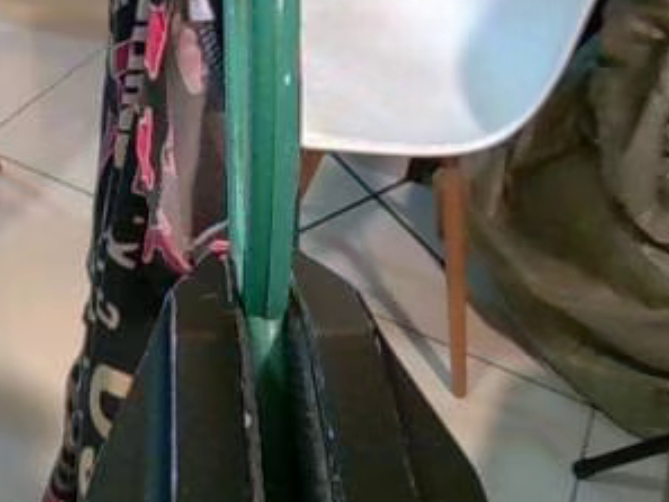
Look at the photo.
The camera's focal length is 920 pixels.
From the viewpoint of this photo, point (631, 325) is 119.7 cm away.
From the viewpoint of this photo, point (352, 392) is 7.9 cm away.
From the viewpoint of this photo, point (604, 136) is 115.4 cm away.
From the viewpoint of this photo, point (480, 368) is 130.5 cm away.
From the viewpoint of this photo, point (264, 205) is 8.5 cm away.
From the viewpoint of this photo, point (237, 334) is 8.4 cm away.
